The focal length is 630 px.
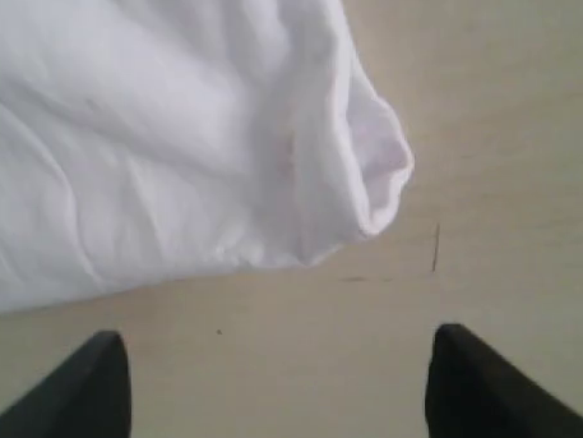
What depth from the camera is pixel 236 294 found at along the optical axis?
20.4 cm

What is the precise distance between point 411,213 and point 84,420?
0.333 ft

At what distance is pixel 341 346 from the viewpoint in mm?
192

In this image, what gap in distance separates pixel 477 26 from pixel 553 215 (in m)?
0.05

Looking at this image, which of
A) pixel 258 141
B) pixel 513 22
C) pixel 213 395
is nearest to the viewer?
pixel 513 22

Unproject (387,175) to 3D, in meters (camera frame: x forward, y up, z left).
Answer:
(0.163, 0.011, -0.025)

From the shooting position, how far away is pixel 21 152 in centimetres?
22.5

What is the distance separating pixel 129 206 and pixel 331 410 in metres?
0.09

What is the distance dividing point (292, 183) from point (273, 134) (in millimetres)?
15

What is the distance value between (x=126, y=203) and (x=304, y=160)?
0.234 ft

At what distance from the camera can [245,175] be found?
0.18 meters

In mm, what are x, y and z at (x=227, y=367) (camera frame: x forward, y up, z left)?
(219, -51, 22)

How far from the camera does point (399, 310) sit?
178 mm

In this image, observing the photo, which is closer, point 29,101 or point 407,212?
point 407,212

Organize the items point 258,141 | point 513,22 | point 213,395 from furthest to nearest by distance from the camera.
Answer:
1. point 213,395
2. point 258,141
3. point 513,22

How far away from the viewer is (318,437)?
212mm

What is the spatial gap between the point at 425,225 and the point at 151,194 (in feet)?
0.30

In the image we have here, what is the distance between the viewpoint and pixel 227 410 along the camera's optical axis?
0.748 ft

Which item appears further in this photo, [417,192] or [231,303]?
[231,303]

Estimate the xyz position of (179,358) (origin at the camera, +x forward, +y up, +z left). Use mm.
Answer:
(230, -51, 41)

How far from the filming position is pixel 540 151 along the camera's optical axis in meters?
0.14

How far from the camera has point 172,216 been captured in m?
0.20
